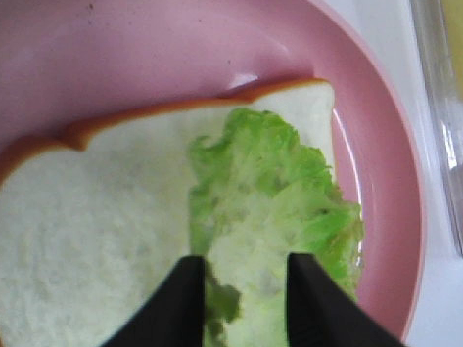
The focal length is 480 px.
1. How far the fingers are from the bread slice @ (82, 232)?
5.9 cm
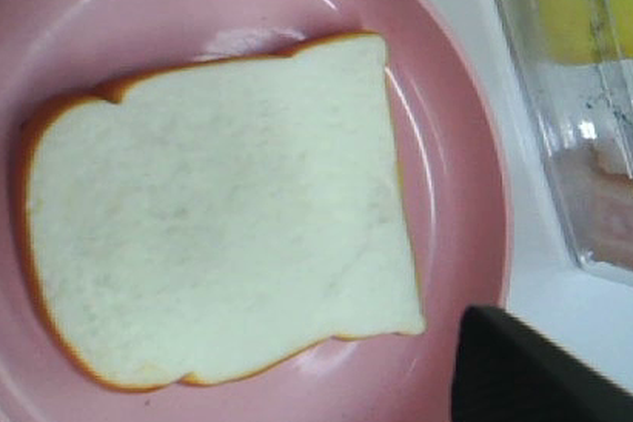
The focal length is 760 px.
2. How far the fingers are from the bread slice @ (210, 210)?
11.9 cm
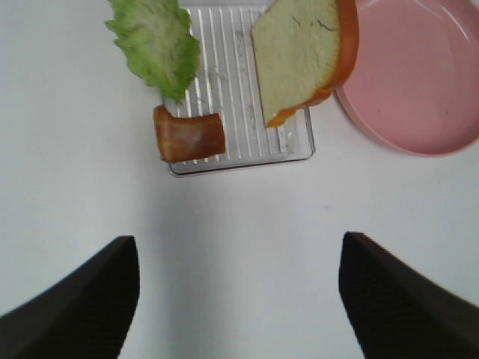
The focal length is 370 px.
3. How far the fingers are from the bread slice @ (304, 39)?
22.5 cm
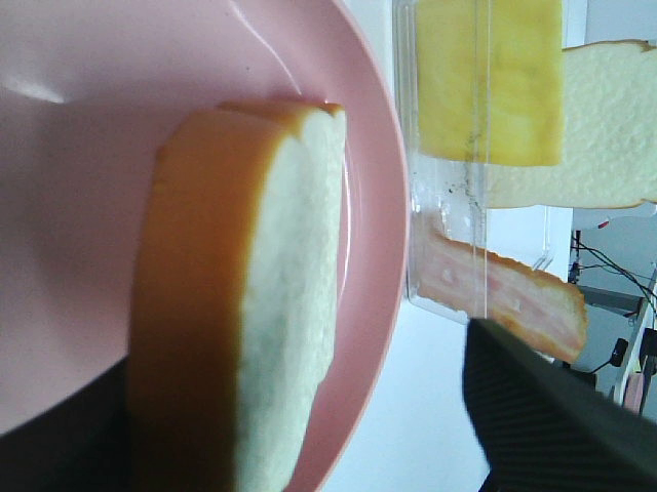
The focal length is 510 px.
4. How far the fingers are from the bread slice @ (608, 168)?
27.2 cm
